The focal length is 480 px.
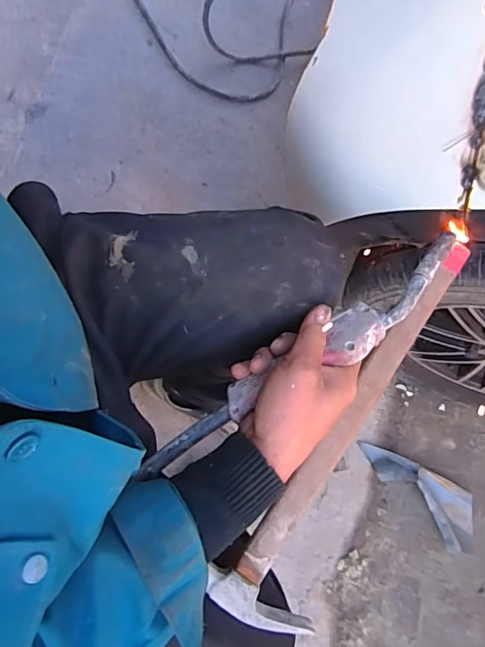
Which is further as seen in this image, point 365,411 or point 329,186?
point 329,186

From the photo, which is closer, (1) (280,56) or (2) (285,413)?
(2) (285,413)

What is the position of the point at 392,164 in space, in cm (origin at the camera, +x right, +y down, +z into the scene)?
(13.9, -14.7, 44.4)

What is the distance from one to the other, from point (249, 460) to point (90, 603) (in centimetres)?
14.8

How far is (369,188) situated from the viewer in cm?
48.4

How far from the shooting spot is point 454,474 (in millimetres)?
932

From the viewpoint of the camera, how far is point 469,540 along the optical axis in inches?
34.93

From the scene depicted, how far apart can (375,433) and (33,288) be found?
2.625ft

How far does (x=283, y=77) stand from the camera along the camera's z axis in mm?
1074

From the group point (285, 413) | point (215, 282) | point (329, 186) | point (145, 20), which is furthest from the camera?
point (145, 20)

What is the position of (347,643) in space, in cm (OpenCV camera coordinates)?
(18.9, 57.2, 86.2)

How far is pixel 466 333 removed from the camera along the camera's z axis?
709 millimetres

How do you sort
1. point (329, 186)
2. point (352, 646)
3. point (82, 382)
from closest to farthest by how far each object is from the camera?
point (82, 382)
point (329, 186)
point (352, 646)

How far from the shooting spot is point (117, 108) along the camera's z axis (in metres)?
1.001

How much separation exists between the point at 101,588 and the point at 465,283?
48.2 centimetres

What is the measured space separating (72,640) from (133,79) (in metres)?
1.013

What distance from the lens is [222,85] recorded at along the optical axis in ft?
3.429

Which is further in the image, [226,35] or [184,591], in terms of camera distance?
[226,35]

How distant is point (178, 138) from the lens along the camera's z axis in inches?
39.76

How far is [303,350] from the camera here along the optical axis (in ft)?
1.300

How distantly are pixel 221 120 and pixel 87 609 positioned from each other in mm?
950

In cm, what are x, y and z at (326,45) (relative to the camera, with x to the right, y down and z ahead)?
(7.4, -24.7, 42.7)

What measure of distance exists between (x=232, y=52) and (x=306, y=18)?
211 millimetres
